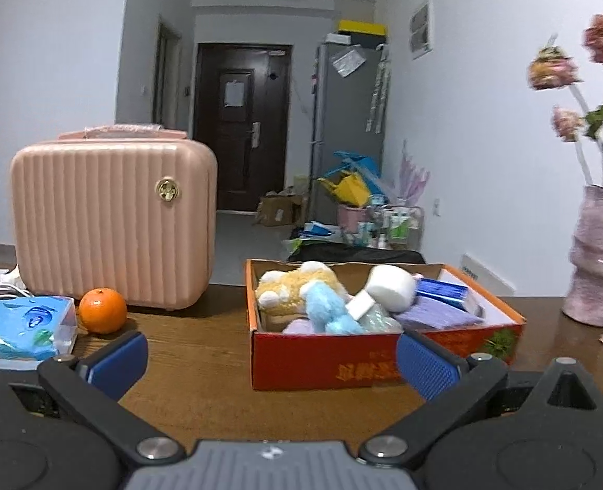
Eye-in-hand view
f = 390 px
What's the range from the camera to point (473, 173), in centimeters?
Looks like 150.7 centimeters.
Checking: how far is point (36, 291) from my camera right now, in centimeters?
Estimated at 48.6 centimeters.
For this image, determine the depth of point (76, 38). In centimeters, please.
Estimated at 217.2 centimeters.
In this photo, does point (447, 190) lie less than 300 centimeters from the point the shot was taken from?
yes
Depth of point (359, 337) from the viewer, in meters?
That's 0.371 meters.
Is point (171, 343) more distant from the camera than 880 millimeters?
no
